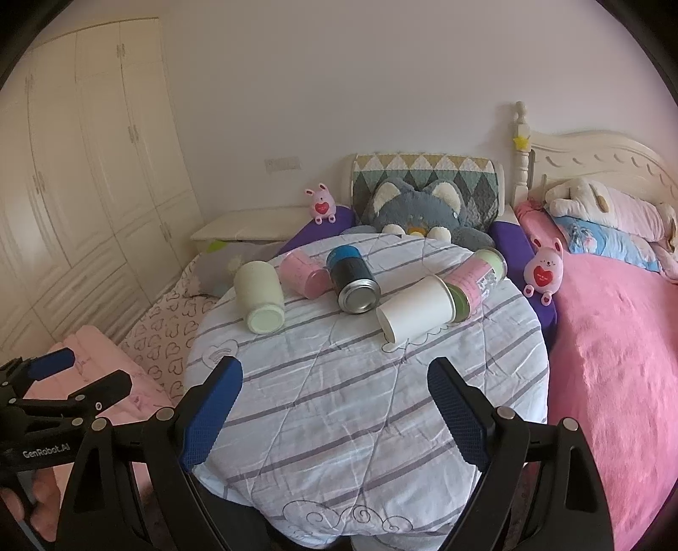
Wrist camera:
- Suppose the pink cup @ (304, 274) is rotated so it points at the grey cat plush. Does it then point right or left in the camera's view?
- right
- After rotating this photo by 180 degrees, is the pink cup @ (304, 274) to the right or left of the white paper cup @ (417, 312)?
- right
- Which fits the blank to make this false, closer to or farther from: 'the grey cat plush is ___ the camera than the pale green cup @ (259, 296)'?
- closer to
- Which way would a fan aimed from the pink-and-green cup @ (477, 277) at the pale green cup @ (259, 296) push the air, right or left as seen by the camera?
- left
- If the grey cat plush is ranked as more distant from the camera than the pink-and-green cup @ (477, 277), is that ranking wrong or correct?
- correct
